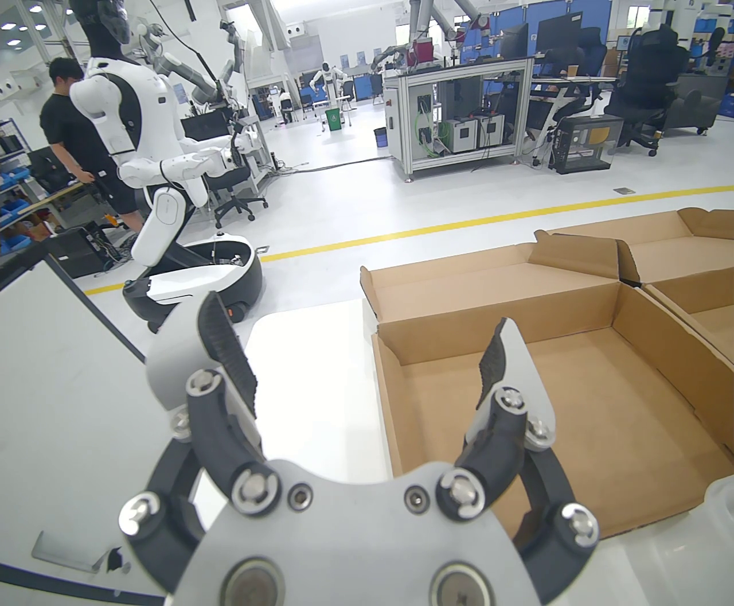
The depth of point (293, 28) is 196.3 in.
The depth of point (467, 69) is 89.9 in.
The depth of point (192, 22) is 127.3 in.
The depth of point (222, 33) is 131.0 in.
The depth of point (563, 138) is 93.1 in.
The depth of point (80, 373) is 15.9 in.
